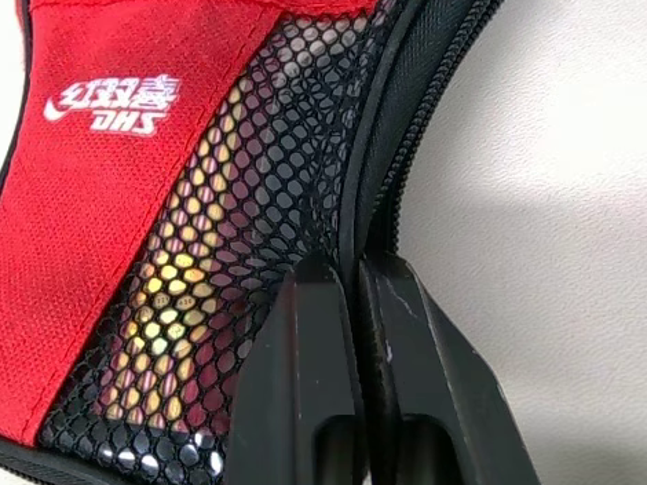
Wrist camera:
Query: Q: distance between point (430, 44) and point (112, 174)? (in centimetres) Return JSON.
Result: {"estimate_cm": 7.4}
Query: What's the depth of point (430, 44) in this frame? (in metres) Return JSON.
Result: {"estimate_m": 0.100}
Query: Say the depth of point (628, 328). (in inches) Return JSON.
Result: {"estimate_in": 4.4}
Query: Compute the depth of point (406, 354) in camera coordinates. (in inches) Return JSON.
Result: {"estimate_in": 2.7}
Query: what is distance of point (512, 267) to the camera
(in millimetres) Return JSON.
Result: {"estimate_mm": 120}
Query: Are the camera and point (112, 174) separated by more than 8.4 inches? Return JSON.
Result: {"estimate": false}
